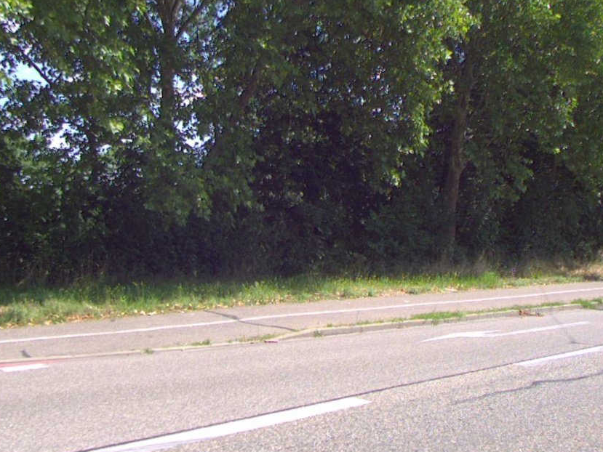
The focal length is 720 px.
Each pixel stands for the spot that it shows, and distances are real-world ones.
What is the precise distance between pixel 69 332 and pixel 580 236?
27.3 metres

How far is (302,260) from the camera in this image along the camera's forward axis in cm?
2180

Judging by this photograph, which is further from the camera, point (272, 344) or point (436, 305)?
point (436, 305)

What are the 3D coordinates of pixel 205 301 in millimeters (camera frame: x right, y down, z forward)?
(-1868, 1401, 13757)

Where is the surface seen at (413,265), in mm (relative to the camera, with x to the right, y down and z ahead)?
(3639, 1273, 24210)

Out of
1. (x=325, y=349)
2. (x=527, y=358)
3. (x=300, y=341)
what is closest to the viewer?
(x=527, y=358)

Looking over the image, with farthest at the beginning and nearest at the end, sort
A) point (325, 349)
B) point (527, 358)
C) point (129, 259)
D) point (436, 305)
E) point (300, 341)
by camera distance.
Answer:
point (129, 259) → point (436, 305) → point (300, 341) → point (325, 349) → point (527, 358)

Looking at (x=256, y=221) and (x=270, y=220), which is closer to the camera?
(x=256, y=221)

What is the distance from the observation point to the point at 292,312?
13.2 m

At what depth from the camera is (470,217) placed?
93.9 feet

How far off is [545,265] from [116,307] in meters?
17.5

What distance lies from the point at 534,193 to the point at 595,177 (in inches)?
87.6

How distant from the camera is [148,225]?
60.4ft

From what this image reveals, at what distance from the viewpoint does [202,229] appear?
1972 centimetres

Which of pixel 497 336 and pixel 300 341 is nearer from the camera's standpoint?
pixel 300 341

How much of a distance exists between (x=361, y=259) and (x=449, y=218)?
194 inches

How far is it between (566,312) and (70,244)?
11.4 metres

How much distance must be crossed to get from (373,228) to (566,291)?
692cm

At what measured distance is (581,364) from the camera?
8855 millimetres

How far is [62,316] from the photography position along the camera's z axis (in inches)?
451

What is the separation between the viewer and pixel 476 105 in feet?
97.8

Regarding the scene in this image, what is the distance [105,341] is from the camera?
991 cm

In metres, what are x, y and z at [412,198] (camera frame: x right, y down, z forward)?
(3.82, -0.94, 25.64)
